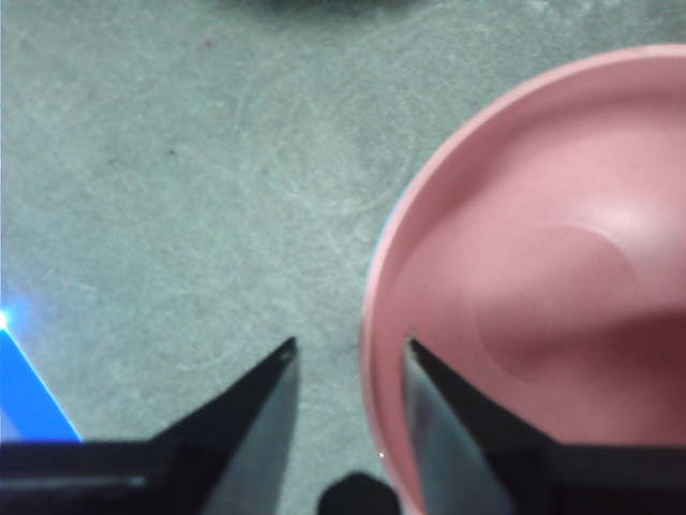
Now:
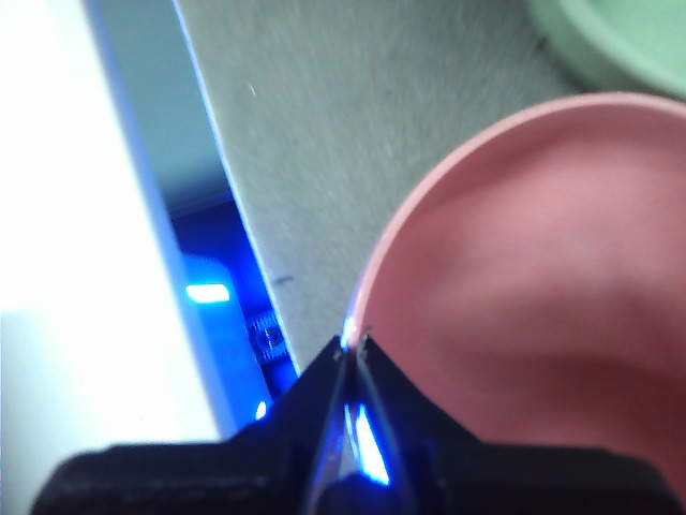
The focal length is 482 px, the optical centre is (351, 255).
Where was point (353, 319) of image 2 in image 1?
moved
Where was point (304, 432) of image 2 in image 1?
on the gripper
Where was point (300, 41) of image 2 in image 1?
out of view
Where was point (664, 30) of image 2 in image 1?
out of view
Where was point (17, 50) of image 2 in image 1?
out of view
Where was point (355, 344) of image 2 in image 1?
on the gripper
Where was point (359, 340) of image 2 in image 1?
on the gripper
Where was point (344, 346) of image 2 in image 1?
on the gripper
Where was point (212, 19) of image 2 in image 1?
out of view
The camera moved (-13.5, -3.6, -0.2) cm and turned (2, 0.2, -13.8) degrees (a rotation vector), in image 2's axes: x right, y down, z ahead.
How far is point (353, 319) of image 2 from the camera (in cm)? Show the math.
In image 1: it moved, so can't triangulate
Estimated depth: about 12.4 cm
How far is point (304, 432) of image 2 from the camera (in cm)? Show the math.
In image 1: it moves with the camera, so can't triangulate
Estimated depth: about 8.2 cm
